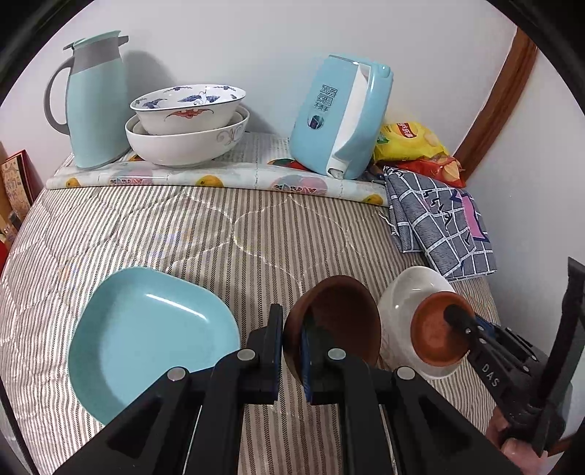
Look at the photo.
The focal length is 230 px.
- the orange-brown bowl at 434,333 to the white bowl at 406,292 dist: 58 millimeters
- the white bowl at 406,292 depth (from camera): 220 millimeters
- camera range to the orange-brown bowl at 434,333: 175 millimeters
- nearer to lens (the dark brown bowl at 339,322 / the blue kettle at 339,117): The dark brown bowl
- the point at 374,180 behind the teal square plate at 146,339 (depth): 198 millimeters
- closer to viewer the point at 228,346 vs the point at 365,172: The point at 228,346
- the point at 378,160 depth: 375 millimeters
